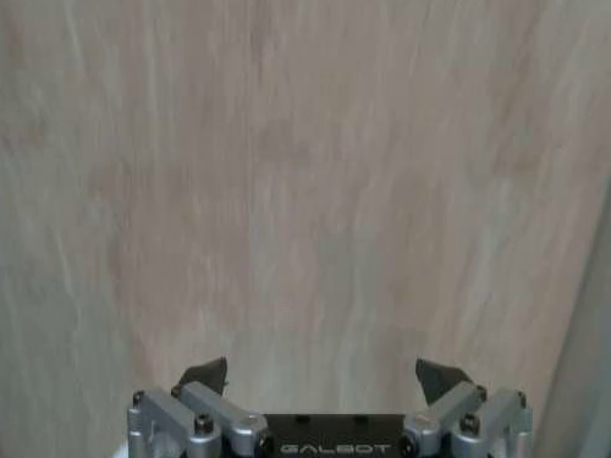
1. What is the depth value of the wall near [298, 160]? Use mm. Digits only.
293
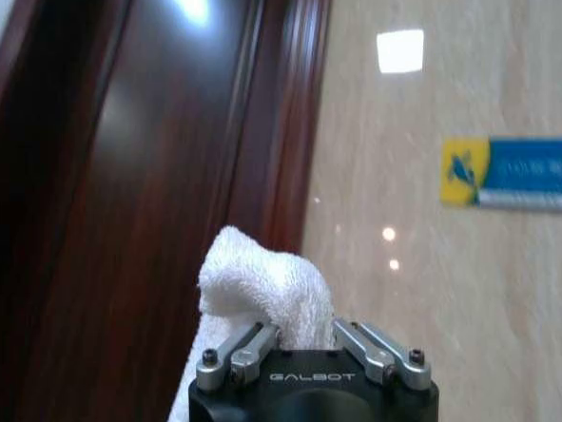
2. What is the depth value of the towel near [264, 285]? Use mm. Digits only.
174
